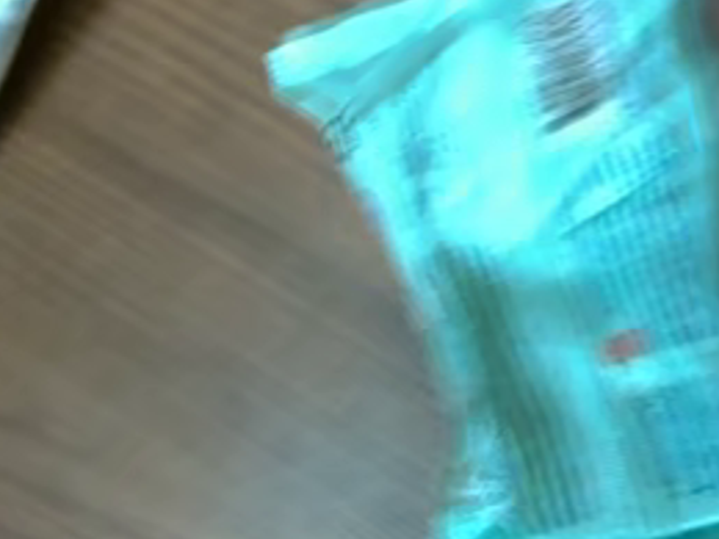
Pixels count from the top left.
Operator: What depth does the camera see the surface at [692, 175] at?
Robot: 172 mm
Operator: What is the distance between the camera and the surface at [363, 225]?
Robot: 214 mm
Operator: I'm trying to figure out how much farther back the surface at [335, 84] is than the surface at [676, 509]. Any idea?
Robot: 35 mm
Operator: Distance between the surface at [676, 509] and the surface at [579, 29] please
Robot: 92 mm
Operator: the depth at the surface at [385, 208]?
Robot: 187 mm
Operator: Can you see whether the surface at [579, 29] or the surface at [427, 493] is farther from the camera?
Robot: the surface at [427, 493]
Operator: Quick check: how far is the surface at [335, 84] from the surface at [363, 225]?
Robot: 34 mm
